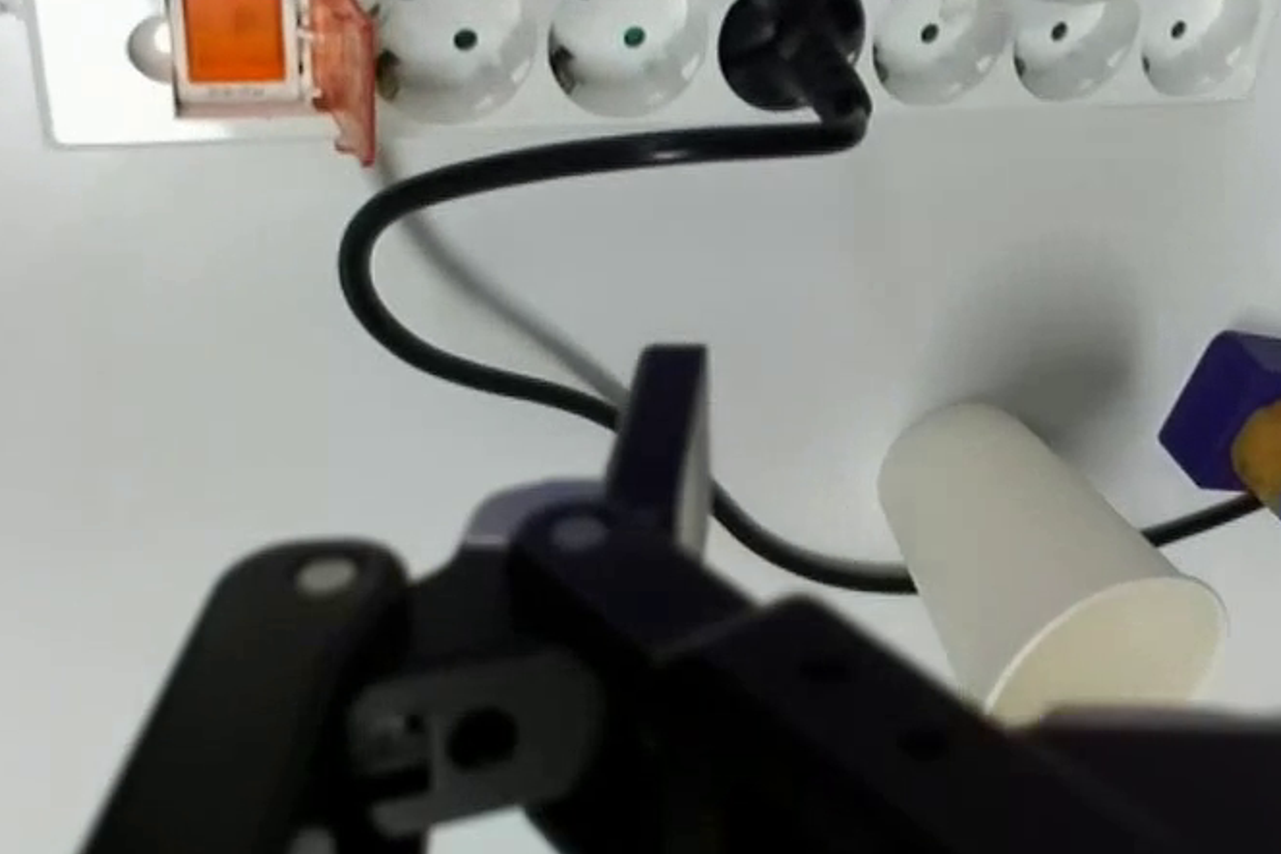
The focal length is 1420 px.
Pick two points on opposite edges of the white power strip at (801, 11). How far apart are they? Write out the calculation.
Physical span ≈ 31.8 cm
Endpoints: (26, 11), (1274, 11)
Span in pixels = 1274 - 26 = 1248 px
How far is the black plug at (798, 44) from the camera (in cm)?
35.3
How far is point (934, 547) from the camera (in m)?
0.468
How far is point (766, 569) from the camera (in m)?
0.509
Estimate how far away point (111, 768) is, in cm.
44.2
